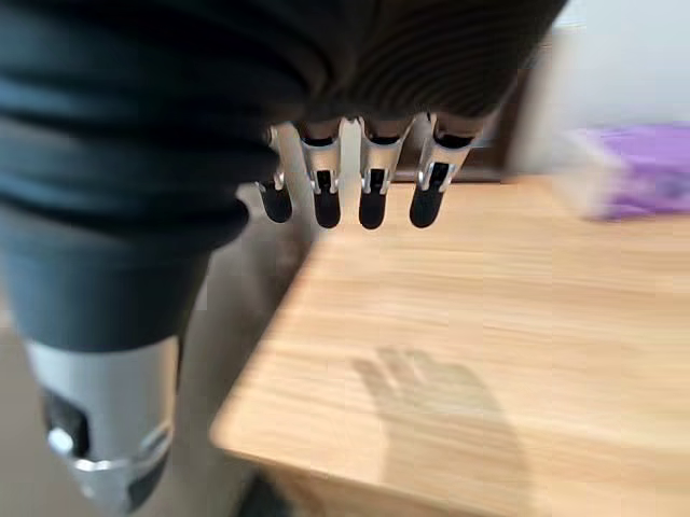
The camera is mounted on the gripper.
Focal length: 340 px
Operator: What distance is the point at (x=475, y=58) from the camera at, in inches? Use a full sentence.
Robot: From the viewpoint of this photo, the point at (x=475, y=58) is 2.8 in away.
Operator: The point at (x=452, y=430) vs the point at (x=405, y=287): is the first one farther from the camera?
Robot: No.
Operator: Depth estimate for the point at (x=309, y=30), please. Use inches. Use a full sentence.
Robot: The camera sees the point at (x=309, y=30) at a depth of 2.4 in.
Operator: If I'm looking through this camera, how far away is the point at (x=26, y=163), in inches? Use a full sentence.
Robot: The distance from the camera to the point at (x=26, y=163) is 2.3 in.
Operator: At what distance from the camera does the point at (x=579, y=221) appear, in inches? Use a full sentence.
Robot: Seen from the camera, the point at (x=579, y=221) lies at a depth of 19.3 in.
Operator: So how far away from us is the point at (x=573, y=439) in this picture, in inches? Use a full sentence.
Robot: The scene depth at the point at (x=573, y=439) is 11.4 in.
